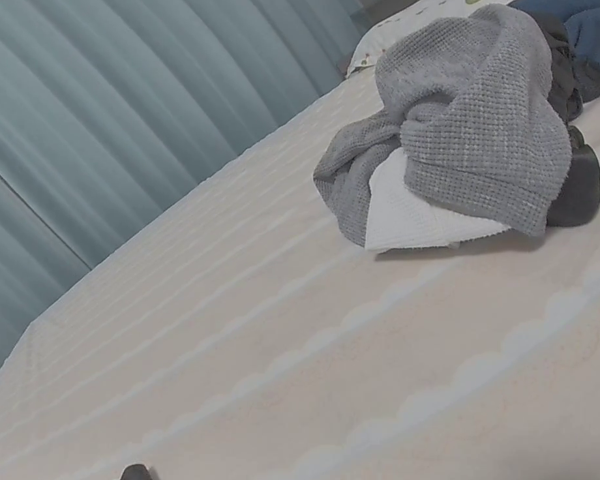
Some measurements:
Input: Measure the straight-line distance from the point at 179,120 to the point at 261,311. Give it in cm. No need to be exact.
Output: 116
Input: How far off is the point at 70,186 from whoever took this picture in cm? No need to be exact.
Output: 116
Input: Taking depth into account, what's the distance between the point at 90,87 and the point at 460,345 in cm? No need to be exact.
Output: 139
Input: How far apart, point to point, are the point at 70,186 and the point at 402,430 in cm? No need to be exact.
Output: 142
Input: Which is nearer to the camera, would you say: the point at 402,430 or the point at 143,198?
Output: point at 402,430
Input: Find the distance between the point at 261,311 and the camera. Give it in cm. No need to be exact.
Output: 28
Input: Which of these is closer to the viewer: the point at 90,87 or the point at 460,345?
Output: point at 460,345
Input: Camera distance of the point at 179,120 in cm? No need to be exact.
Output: 124
